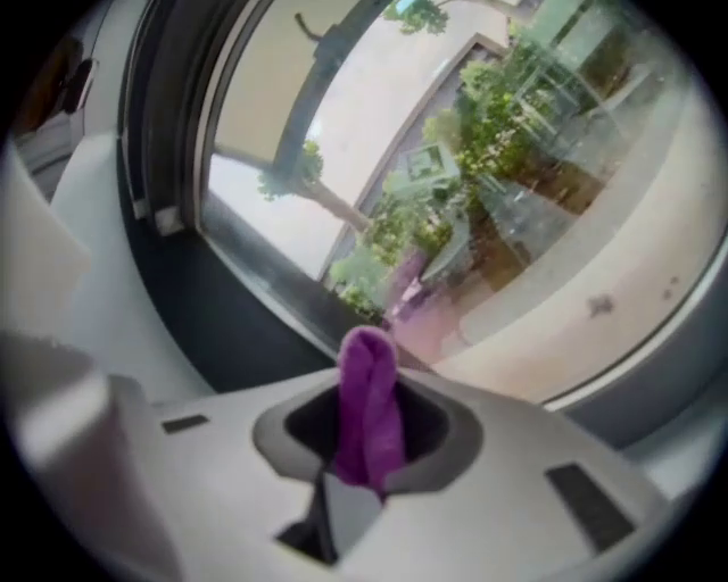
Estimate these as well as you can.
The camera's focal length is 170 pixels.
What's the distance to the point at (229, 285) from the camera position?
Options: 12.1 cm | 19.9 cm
19.9 cm
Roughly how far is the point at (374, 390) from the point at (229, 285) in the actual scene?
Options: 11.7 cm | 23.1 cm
23.1 cm
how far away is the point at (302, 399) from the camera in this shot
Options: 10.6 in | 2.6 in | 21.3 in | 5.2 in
2.6 in
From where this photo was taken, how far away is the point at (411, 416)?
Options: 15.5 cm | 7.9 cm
7.9 cm
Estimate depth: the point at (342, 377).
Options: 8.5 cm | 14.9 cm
8.5 cm
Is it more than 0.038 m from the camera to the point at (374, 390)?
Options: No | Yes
Yes
